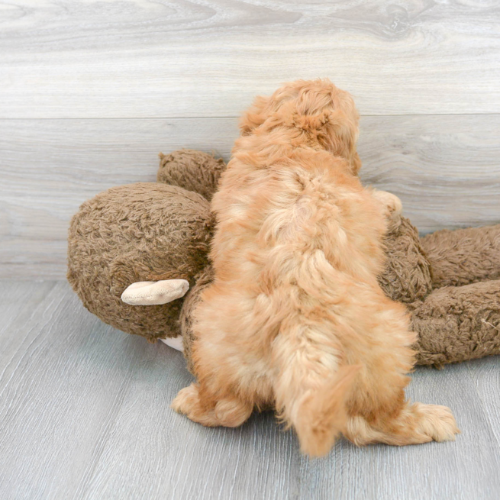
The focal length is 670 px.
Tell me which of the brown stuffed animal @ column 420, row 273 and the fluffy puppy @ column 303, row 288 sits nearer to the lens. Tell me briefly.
The fluffy puppy, I think.

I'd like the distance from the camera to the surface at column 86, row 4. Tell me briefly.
It's roughly 71.6 cm from the lens.

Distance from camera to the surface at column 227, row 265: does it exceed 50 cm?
Yes.

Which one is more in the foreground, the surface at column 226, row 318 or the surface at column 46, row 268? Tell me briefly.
Should be the surface at column 226, row 318.

